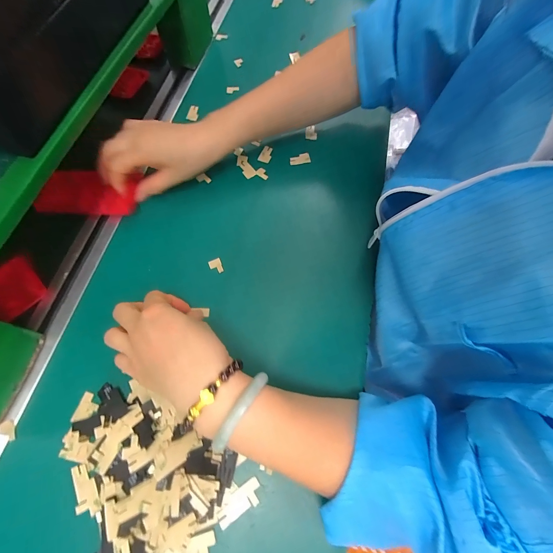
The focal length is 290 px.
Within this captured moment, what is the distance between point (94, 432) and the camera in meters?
0.255

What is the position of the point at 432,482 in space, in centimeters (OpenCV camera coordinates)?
(10.6, 14.0, 19.7)

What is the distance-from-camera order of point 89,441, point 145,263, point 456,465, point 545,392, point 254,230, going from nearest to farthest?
1. point 545,392
2. point 456,465
3. point 89,441
4. point 145,263
5. point 254,230

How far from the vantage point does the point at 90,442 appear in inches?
9.91

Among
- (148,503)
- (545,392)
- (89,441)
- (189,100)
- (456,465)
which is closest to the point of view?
(545,392)

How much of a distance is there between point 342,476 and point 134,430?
17.9 cm

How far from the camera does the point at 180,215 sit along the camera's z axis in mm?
349

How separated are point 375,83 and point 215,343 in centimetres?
32.2

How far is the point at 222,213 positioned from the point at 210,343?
0.192m

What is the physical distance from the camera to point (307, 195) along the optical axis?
14.82 inches

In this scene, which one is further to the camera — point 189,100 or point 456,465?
point 189,100

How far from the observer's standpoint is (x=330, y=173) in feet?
1.261

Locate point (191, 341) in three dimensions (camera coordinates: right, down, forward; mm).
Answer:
(-62, 48, 213)

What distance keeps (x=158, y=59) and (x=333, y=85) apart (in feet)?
0.995

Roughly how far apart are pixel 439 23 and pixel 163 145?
28.1cm

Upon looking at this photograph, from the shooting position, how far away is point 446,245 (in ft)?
0.724

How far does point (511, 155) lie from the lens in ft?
0.684

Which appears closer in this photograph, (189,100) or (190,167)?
(190,167)

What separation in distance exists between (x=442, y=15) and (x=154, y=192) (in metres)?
0.325

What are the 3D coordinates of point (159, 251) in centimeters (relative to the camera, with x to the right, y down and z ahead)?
(-13.6, -2.9, 33.4)

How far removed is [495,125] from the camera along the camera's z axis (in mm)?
227

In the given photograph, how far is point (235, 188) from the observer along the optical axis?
370 millimetres

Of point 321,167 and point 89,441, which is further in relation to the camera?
point 321,167
